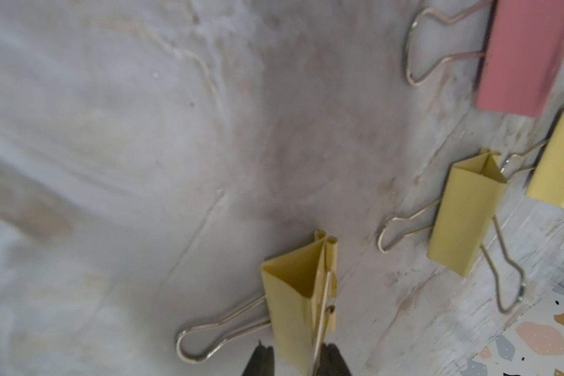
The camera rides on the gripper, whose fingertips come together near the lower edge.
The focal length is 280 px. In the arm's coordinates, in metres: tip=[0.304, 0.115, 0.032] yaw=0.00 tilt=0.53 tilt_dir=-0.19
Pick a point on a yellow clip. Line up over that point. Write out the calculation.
Yellow clip: at (293, 301)
Going straight down, the gripper lands at: (281, 326)
Gap right in the picture ≈ 0.002 m
Gap up in the picture ≈ 0.018 m
Picture right, in the arm's axes = (cos(yaw), sin(yaw)) = (cos(0.00), sin(0.00)) = (1.000, 0.000)
Picture up, in the arm's axes = (-sin(yaw), cos(yaw)) = (0.000, 1.000)
Move = gap right × picture right + gap up × picture up = 0.002 × (1.000, 0.000) + 0.018 × (0.000, 1.000) = (0.002, 0.018) m
Goal = tip + move = (0.304, 0.115) + (0.002, 0.018) = (0.306, 0.133) m
Length of the move = √(0.002² + 0.018²) = 0.018 m
Lined up already (within 0.02 m)? 0.018 < 0.02, so yes
